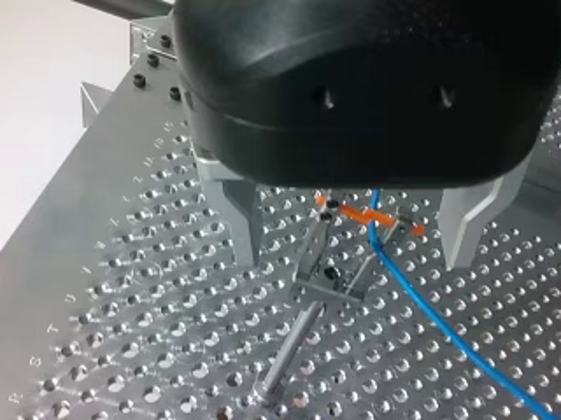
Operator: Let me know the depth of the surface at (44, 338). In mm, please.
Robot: The camera is 297 mm from the surface at (44, 338).
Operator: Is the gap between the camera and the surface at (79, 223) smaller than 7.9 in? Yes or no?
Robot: no
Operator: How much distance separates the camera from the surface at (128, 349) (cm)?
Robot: That's 30.2 cm.
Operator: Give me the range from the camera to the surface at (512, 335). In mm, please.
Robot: Around 367 mm.
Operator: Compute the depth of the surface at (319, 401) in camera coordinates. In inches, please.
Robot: Close to 12.1 in.
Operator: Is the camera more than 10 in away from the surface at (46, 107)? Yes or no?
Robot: yes
